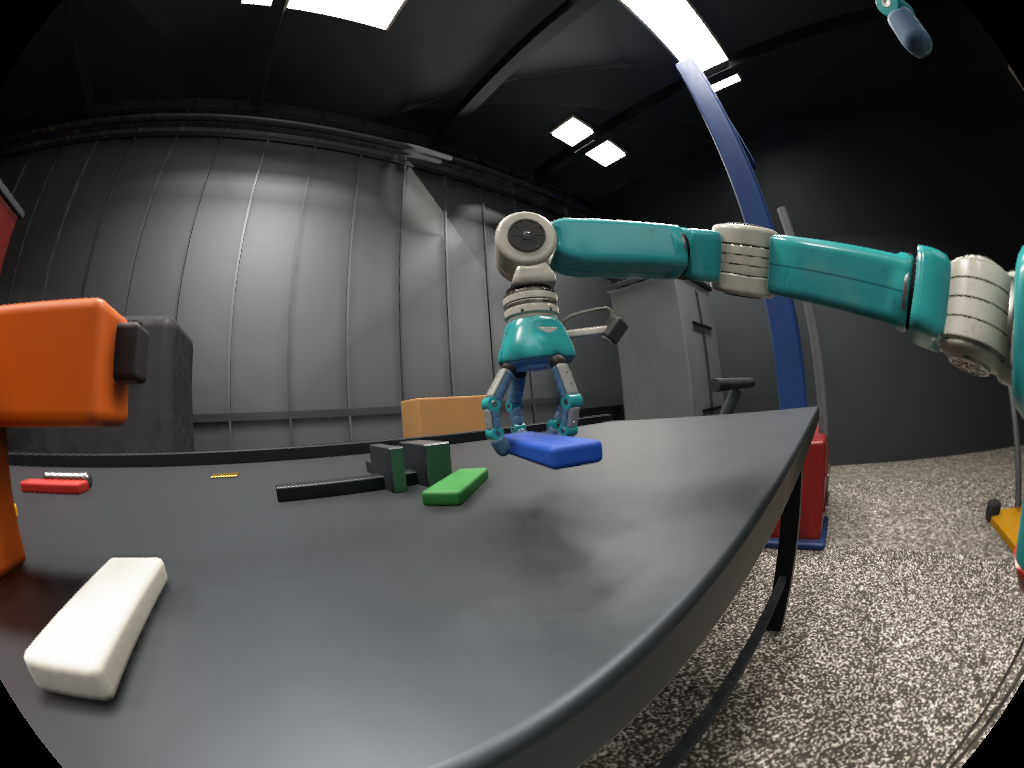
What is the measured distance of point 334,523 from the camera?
0.29 metres

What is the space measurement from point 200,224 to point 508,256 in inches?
127.74

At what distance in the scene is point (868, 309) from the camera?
227 mm

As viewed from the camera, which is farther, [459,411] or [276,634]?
[459,411]

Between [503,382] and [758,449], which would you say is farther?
[758,449]

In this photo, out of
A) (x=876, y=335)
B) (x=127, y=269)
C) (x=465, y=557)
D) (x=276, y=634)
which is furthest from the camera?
(x=876, y=335)

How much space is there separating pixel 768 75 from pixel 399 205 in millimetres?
4314

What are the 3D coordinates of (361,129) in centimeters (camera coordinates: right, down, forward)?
(-159.4, -269.6, 286.7)

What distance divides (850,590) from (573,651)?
5.992ft

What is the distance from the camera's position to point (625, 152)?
3812 millimetres

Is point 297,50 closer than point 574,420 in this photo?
No

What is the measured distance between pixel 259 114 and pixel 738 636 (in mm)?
5077

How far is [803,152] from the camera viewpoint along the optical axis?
8.388 ft

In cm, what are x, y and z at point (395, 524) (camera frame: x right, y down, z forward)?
(-10.7, 12.8, 29.7)

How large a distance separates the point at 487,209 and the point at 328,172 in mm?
1882

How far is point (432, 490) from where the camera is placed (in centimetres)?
36.2

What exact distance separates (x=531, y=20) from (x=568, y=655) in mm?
3693

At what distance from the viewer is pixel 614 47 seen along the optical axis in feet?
7.16

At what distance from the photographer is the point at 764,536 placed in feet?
0.75

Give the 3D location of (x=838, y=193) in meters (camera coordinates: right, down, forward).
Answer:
(3.626, -2.115, 2.349)

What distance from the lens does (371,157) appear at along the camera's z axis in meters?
2.95

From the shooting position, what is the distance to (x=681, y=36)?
1834 millimetres

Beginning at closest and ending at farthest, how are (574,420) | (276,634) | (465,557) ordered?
1. (276,634)
2. (465,557)
3. (574,420)
